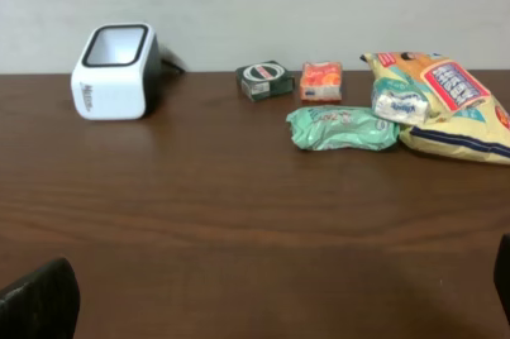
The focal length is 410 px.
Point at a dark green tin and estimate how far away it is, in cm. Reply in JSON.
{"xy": [266, 79], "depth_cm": 52.1}
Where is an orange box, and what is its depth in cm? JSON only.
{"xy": [323, 79], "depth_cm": 50.3}
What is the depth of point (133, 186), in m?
0.390
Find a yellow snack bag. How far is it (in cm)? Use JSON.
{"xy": [454, 104], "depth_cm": 41.1}
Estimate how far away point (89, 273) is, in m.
0.303
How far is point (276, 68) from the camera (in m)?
0.541
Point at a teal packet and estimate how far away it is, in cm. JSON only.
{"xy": [343, 128], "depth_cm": 41.2}
